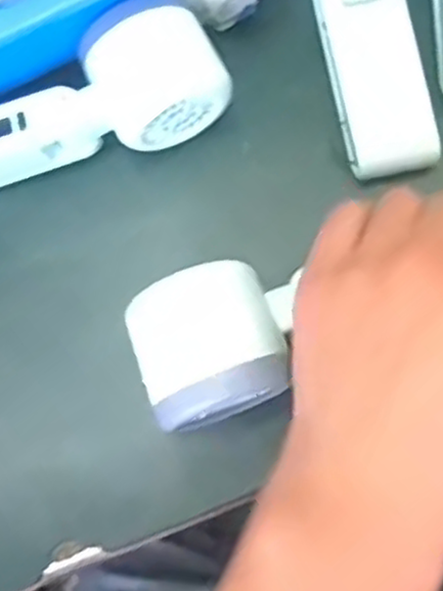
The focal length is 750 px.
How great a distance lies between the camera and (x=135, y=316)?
312 millimetres

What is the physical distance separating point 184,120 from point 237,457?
0.150 m

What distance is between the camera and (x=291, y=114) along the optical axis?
358 millimetres

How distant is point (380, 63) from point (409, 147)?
4.1cm

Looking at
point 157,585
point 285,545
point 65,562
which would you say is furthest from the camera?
point 157,585

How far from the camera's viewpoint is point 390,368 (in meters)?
0.251

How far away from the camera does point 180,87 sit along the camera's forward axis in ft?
1.098

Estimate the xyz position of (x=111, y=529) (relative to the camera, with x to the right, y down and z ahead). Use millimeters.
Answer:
(-47, 97, 338)

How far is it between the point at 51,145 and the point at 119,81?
0.143ft

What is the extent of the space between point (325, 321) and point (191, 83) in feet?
0.442

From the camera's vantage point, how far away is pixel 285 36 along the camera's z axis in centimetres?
36.3

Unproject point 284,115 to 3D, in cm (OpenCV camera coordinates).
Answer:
(3.1, -8.8, 35.9)

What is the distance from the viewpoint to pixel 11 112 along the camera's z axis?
329mm

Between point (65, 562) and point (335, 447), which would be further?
point (65, 562)

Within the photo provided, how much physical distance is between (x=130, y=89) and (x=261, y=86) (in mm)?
68

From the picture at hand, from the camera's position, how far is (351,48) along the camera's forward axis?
337 mm

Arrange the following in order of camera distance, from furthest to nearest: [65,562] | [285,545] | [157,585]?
1. [157,585]
2. [65,562]
3. [285,545]

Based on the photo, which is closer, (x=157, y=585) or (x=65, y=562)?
(x=65, y=562)

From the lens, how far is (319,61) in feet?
1.165

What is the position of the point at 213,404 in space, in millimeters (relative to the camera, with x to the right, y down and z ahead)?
(-3, 41, 303)

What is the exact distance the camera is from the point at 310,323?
0.271m
